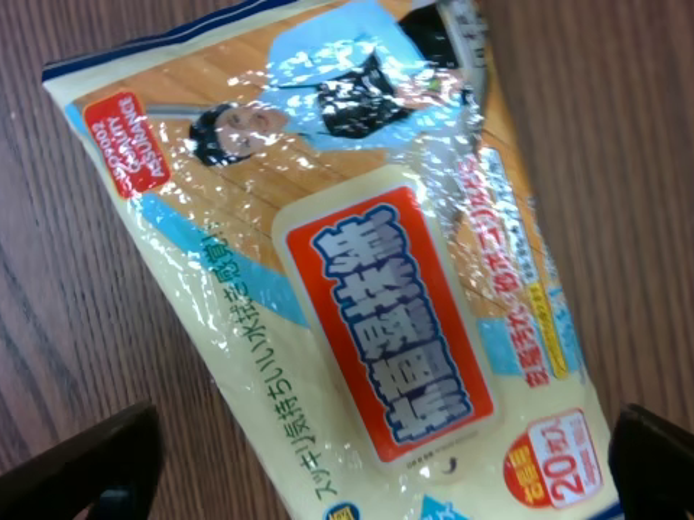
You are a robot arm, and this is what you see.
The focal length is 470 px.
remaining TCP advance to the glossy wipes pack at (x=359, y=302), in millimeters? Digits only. 59
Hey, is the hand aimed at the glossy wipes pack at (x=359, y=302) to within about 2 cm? Yes.
